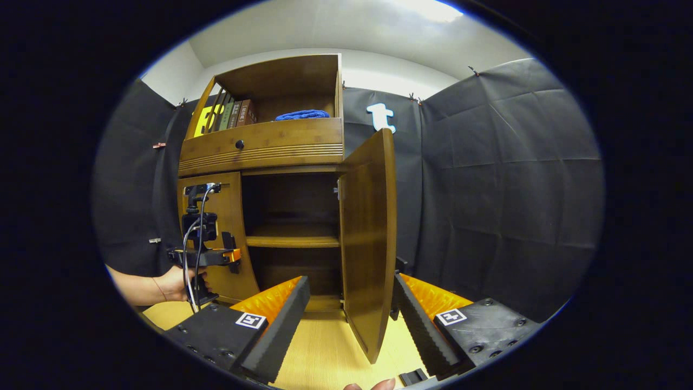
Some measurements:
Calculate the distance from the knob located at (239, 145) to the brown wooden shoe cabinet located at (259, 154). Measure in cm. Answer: about 6.6 centimeters
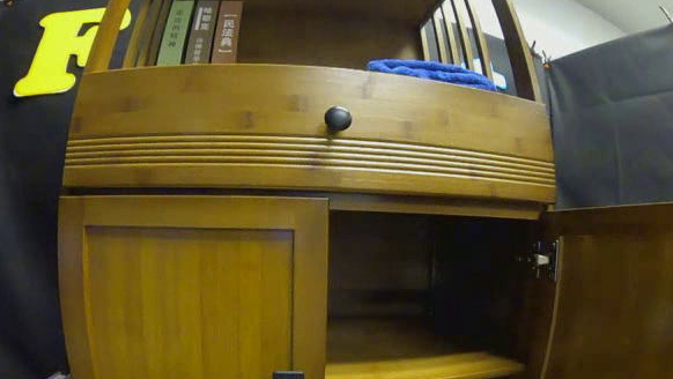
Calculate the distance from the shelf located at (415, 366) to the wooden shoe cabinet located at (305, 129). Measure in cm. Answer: about 34.8 centimeters
